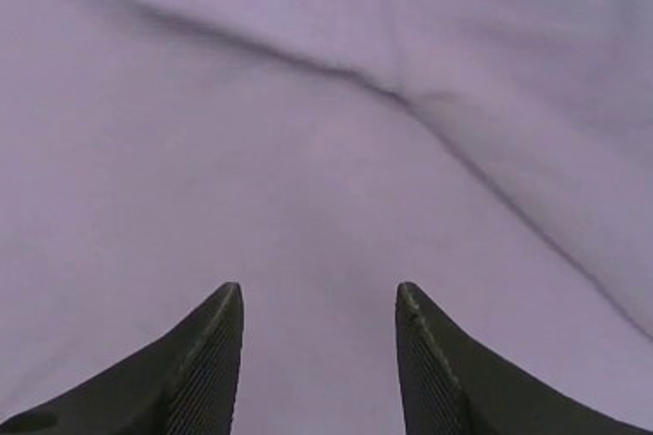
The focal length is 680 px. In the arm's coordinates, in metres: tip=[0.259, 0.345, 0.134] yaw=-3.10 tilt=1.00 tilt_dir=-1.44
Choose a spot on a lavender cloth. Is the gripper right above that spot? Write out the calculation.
Lavender cloth: pixel (129, 50)
Going straight down, the gripper lands at: (361, 296)
Gap right in the picture ~ -0.100 m
Gap up in the picture ~ 0.104 m
Picture right, in the arm's axes = (cos(yaw), sin(yaw)) = (cos(-3.10), sin(-3.10)) = (-0.999, -0.042)
Picture up, in the arm's axes = (-sin(yaw), cos(yaw)) = (0.042, -0.999)
Move = gap right * picture right + gap up * picture up = -0.100 * (-0.999, -0.042) + 0.104 * (0.042, -0.999) = (0.104, -0.100) m
Target = tip + move = (0.259, 0.345) + (0.104, -0.100) = (0.363, 0.245) m
Distance to move = sqrt(0.104**2 + (-0.100)**2) = 0.144 m
Lined up (within 0.02 m)? 0.144 >= 0.02, so no
